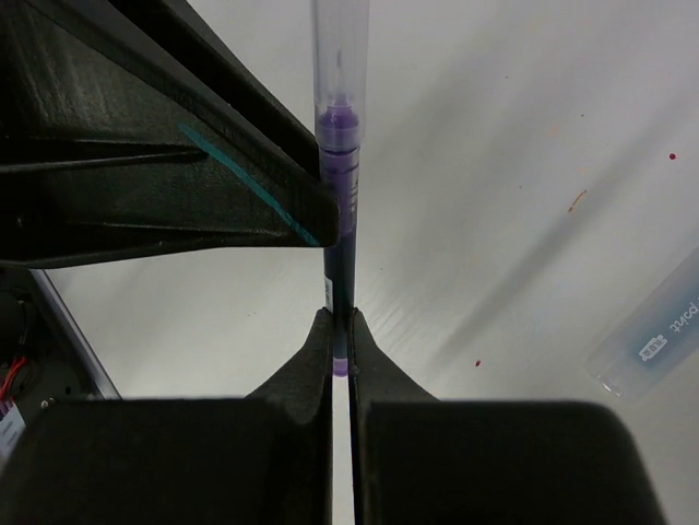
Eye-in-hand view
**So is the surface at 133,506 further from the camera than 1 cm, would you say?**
yes

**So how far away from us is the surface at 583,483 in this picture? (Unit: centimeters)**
about 3.1 cm

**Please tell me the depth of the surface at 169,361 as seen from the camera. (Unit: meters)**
about 0.306 m

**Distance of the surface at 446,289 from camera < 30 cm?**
yes

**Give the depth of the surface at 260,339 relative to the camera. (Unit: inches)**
about 11.0 in

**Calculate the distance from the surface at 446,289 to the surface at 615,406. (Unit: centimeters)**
about 9.7 cm

